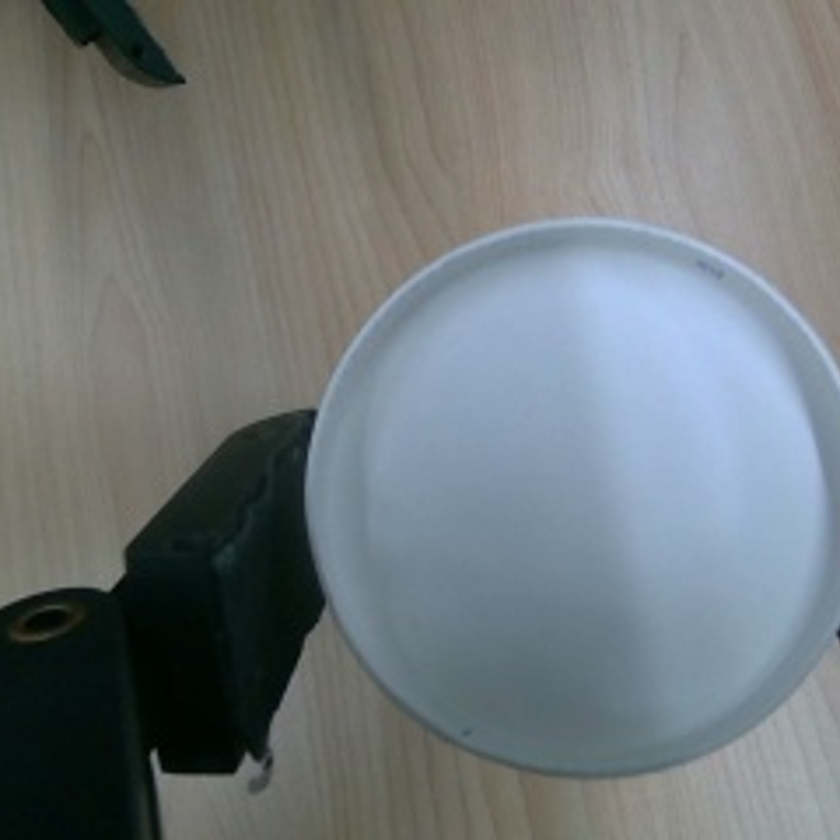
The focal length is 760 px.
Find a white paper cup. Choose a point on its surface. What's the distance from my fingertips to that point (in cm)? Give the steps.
Where the fingertips would meet: pixel (559, 463), depth ≈ 11.2 cm
White paper cup: pixel (589, 481), depth ≈ 8.0 cm
Ahead = object depth - fingertip depth = 8.0 - 11.2 = -3.2 cm
Right of the fingertips ≈ 0.1 cm
Down from the fingertips ≈ 0.0 cm
Straight-line distance = √(ahead² + right² + down²) = √((-3.2)² + 0.1² + 0.0²) = 3.2 cm
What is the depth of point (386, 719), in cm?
25.2
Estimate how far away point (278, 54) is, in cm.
28.5
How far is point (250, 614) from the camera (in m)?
0.072
